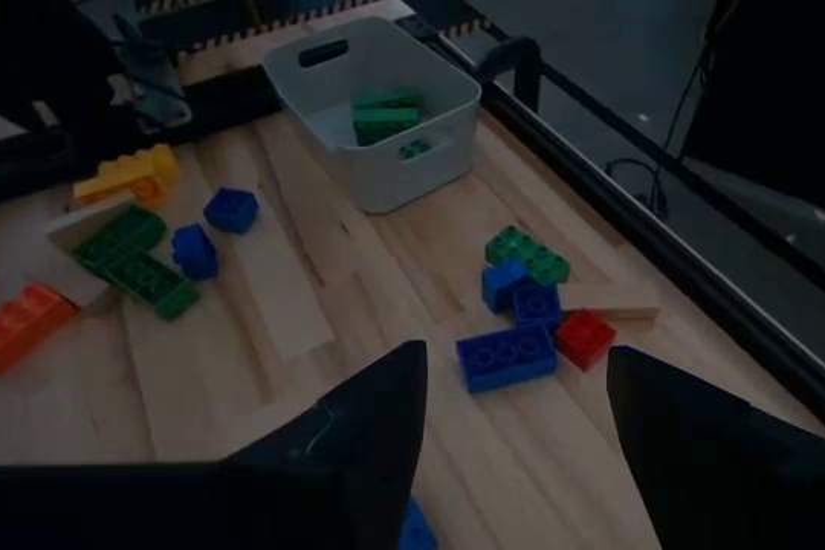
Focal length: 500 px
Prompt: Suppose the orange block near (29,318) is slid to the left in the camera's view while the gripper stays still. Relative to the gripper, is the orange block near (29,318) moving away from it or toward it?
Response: away from it

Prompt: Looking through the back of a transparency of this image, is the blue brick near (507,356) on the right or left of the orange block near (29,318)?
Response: left

